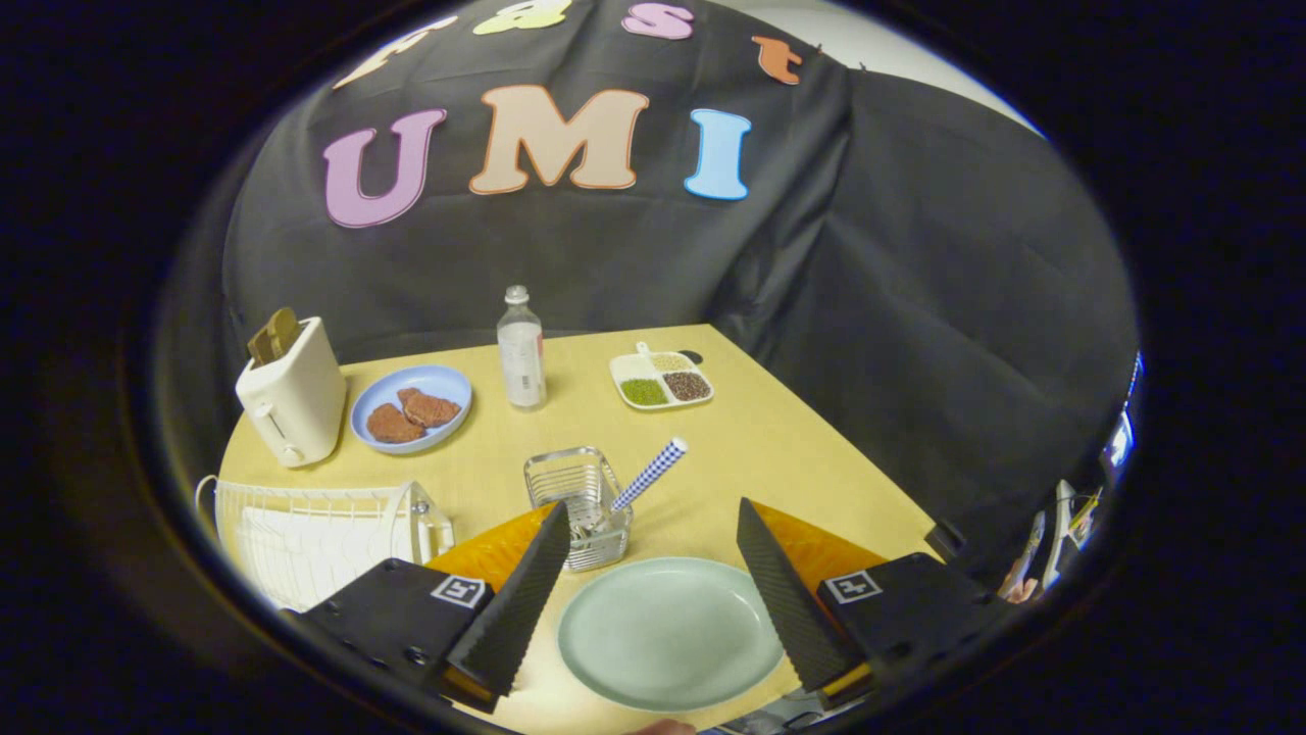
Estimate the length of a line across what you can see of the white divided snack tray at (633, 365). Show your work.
Physical size ~ 16.3 cm
Edges: (614, 381), (697, 368)
Apparent size = sqrt((697 - 614)**2 + (381 - 368)**2) = 84 px
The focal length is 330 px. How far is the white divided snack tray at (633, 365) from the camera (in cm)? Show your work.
Depth = focal length * physical size / apparent size = 330 * 16.3 / 84 = 64.0 cm
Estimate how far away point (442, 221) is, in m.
0.528
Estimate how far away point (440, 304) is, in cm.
65.6
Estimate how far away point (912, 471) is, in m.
0.685
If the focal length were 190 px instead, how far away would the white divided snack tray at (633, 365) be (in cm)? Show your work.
Depth = focal length * physical size / apparent size = 190 * 16.3 / 84 = 36.9 cm
